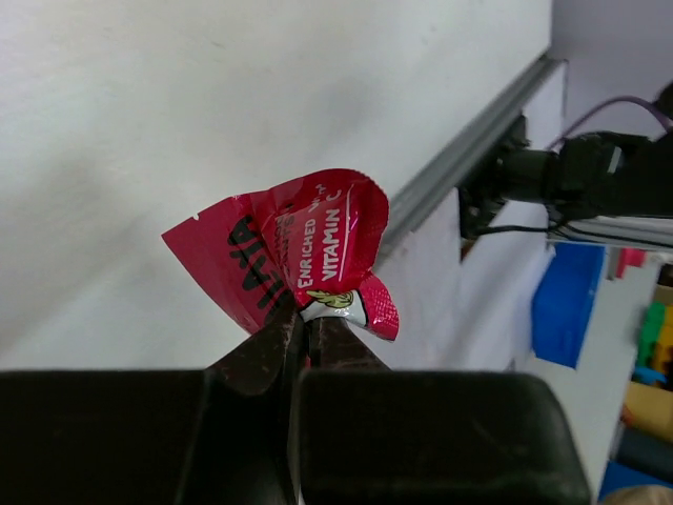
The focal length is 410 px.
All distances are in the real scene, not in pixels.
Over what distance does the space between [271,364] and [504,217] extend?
566 mm

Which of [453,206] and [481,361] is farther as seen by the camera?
[481,361]

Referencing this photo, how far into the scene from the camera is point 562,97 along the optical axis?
2.198 feet

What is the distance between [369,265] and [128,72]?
136 mm

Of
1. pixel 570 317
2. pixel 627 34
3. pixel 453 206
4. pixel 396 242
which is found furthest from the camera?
pixel 570 317

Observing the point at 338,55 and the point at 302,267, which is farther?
the point at 338,55

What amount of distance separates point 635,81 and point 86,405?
790 millimetres

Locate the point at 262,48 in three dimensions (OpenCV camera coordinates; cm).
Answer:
(-3.6, -11.2, 22.2)

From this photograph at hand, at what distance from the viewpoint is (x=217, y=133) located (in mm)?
212

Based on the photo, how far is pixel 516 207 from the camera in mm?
618

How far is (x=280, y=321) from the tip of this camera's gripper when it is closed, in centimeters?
3.8

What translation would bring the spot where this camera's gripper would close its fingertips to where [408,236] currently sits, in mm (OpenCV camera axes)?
(78, -35, 229)

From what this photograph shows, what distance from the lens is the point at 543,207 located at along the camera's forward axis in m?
0.736

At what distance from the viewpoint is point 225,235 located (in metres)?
0.135

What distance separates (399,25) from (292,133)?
0.452ft

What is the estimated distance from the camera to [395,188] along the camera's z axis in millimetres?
353

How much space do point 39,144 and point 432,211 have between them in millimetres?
326

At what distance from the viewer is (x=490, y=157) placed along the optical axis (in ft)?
1.571

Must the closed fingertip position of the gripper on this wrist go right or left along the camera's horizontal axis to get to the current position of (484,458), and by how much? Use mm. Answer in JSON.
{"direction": "right", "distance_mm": 17}

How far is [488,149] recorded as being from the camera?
0.469m

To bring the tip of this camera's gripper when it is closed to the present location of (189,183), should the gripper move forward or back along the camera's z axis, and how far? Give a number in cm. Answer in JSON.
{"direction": "forward", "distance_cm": 5.6}

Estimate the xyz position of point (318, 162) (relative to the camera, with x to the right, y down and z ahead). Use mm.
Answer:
(-7, -62, 273)

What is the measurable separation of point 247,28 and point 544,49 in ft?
1.754

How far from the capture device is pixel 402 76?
1.070ft

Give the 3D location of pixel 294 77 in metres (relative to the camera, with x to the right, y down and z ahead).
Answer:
(-0.020, -0.106, 0.243)

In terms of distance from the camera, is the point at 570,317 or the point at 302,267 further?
the point at 570,317

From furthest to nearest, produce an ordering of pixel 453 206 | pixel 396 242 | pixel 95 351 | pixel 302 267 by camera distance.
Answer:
pixel 453 206, pixel 396 242, pixel 95 351, pixel 302 267
